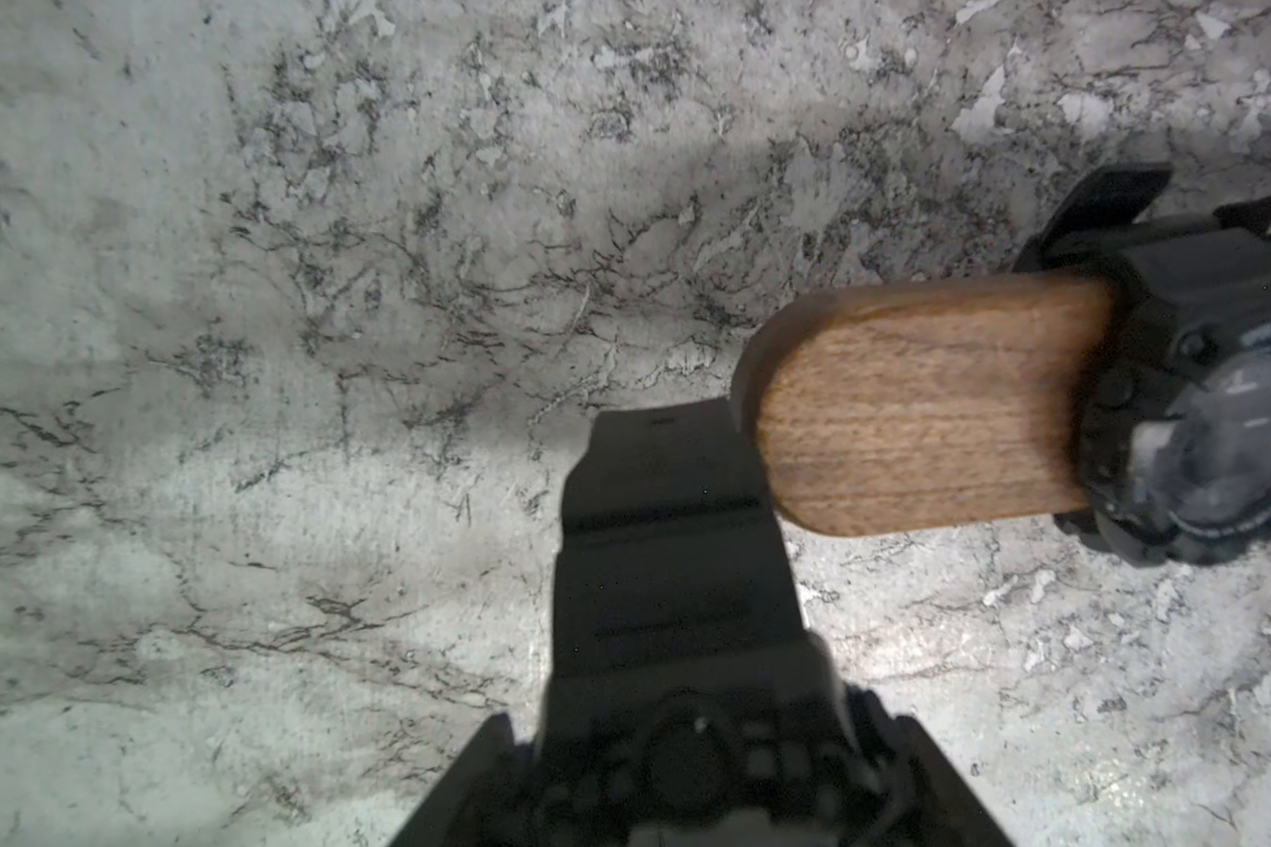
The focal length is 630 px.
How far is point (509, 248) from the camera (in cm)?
19.6
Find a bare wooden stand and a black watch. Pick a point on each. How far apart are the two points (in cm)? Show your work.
Bare wooden stand: at (902, 393), depth ≈ 12.5 cm
Black watch: at (1219, 393), depth ≈ 11.6 cm
Offset in the image plane ≈ 5.5 cm
Depth offset = 12.5 − 11.6 = 0.9 cm
Distance = √(offset in the image plane² + depth offset²) = √(5.5² + 0.9²) = 5.6 cm
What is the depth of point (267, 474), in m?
0.19
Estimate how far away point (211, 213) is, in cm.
18.8
